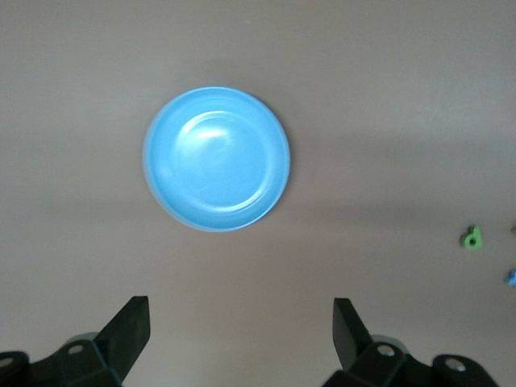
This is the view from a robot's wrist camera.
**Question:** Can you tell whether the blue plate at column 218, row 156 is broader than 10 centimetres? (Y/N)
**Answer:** Y.

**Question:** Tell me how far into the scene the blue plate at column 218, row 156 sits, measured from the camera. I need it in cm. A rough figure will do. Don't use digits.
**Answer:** Forty-five centimetres.

